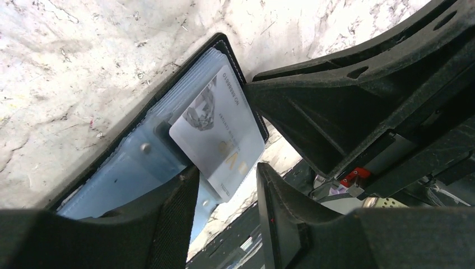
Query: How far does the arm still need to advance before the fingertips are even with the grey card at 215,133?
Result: 17 millimeters
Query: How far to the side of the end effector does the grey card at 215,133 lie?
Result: Left by 8 millimeters
